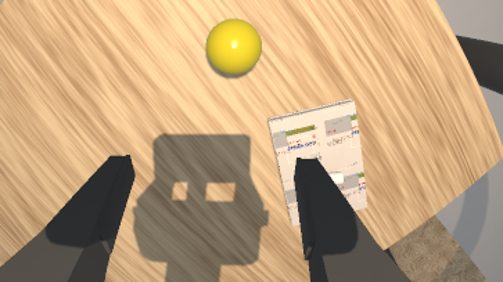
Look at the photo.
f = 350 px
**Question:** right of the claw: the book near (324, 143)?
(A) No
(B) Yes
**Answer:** (B) Yes

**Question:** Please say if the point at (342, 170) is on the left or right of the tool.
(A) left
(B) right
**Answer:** (B) right

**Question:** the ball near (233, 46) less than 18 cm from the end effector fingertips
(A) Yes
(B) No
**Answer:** (B) No

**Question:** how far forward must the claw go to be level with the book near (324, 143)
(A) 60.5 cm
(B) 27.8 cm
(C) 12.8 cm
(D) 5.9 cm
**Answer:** (B) 27.8 cm

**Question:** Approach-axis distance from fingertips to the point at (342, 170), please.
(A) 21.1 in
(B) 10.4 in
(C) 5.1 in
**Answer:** (B) 10.4 in

